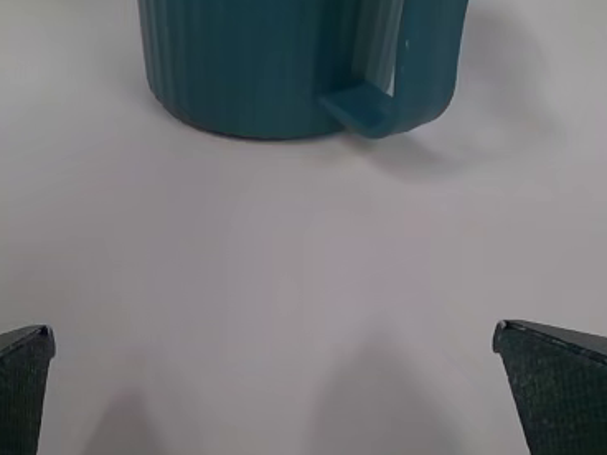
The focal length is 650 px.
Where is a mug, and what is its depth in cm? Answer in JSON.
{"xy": [286, 25], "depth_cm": 16.6}
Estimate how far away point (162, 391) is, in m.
0.131
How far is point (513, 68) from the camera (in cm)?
22.5
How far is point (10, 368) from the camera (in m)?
0.083
